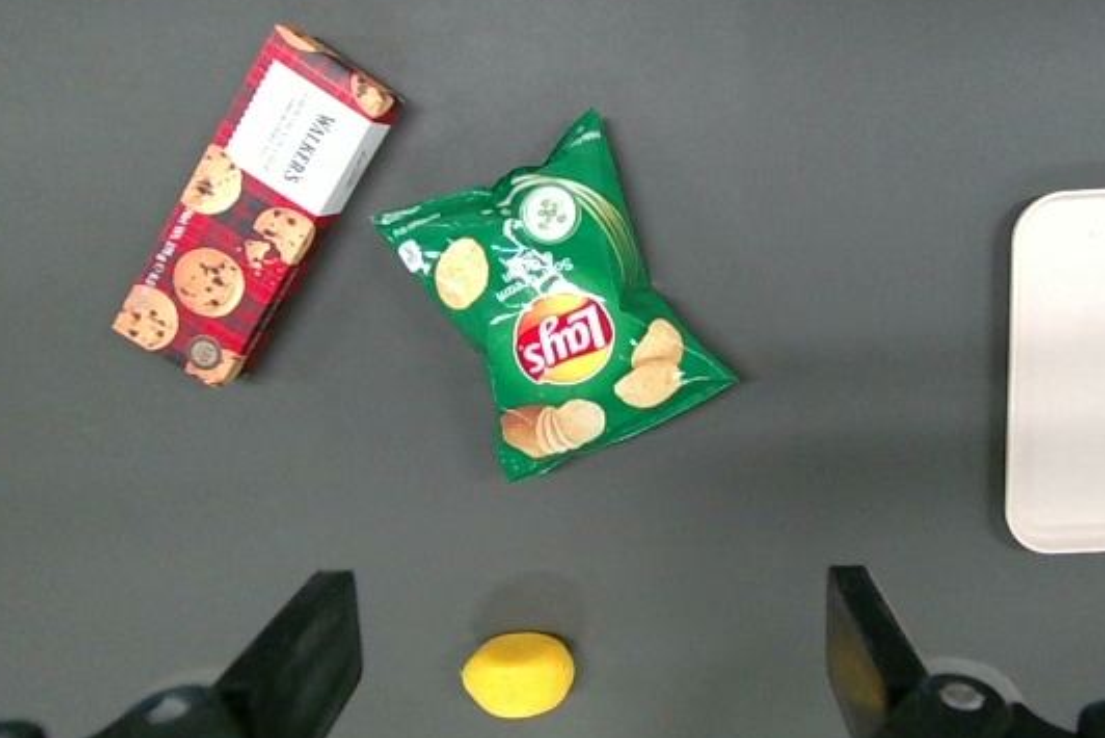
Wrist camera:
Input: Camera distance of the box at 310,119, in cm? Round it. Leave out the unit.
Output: 48
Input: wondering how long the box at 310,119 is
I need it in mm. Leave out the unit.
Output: 223
